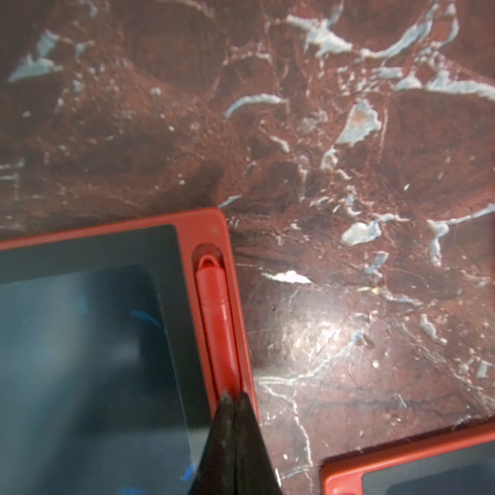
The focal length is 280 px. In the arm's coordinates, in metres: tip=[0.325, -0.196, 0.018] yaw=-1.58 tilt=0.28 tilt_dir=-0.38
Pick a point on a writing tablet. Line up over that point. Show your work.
Writing tablet: at (9, 244)
Where the gripper would land: (231, 391)
Offset right in the image ≈ -0.066 m
Offset up in the image ≈ 0.052 m
Image right, in the arm's axes = (cos(yaw), sin(yaw)) = (cos(-1.58), sin(-1.58)) = (-0.009, -1.000)
Image up, in the arm's axes = (-sin(yaw), cos(yaw)) = (1.000, -0.009)
Move = offset right × image right + offset up × image up = -0.066 × (-0.009, -1.000) + 0.052 × (1.000, -0.009) = (0.053, 0.066) m
New position = tip + move = (0.325, -0.196) + (0.053, 0.066) = (0.378, -0.130) m
Length of the move = √(0.053² + 0.066²) = 0.085 m
Lined up to begin with (within 0.02 m)? 0.085 ≥ 0.02, so no
